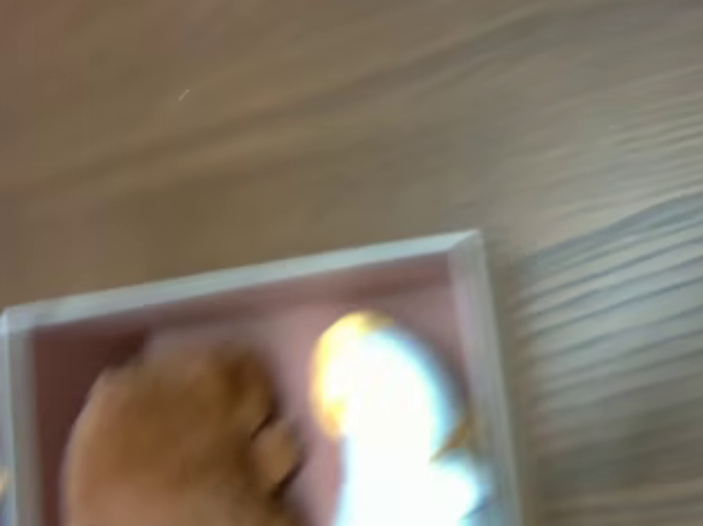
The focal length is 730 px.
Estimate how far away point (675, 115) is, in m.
0.322
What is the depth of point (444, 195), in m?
0.341
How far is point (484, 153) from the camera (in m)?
0.339
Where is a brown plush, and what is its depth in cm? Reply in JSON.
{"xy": [180, 462], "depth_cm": 28.3}
